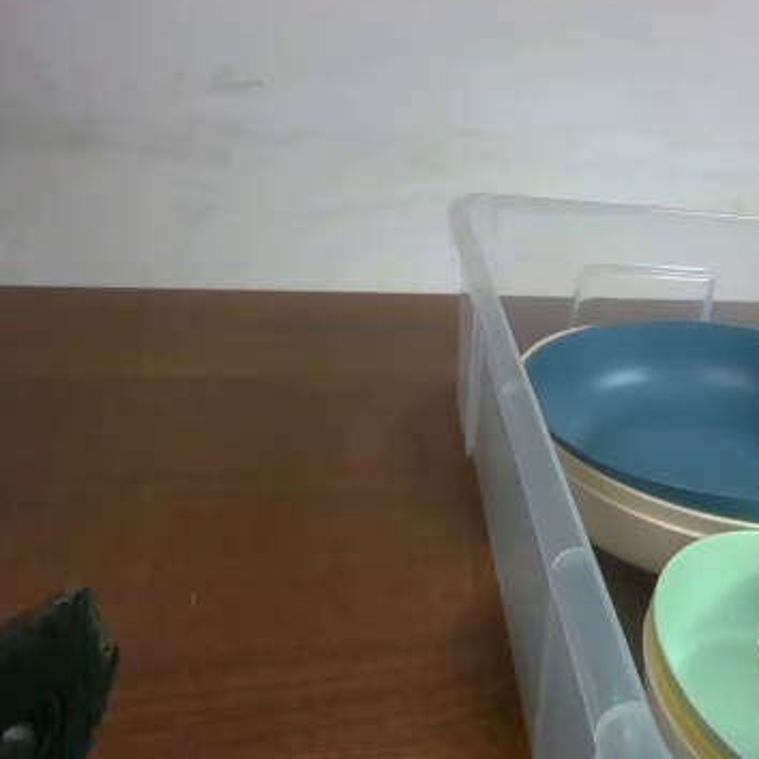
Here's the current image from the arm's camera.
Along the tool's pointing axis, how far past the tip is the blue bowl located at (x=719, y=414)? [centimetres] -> 31.0 centimetres
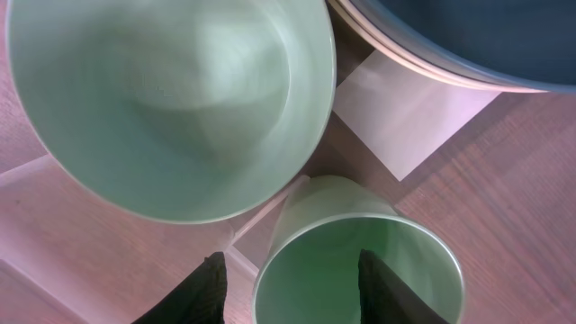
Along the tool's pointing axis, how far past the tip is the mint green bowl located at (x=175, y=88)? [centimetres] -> 8.2 centimetres
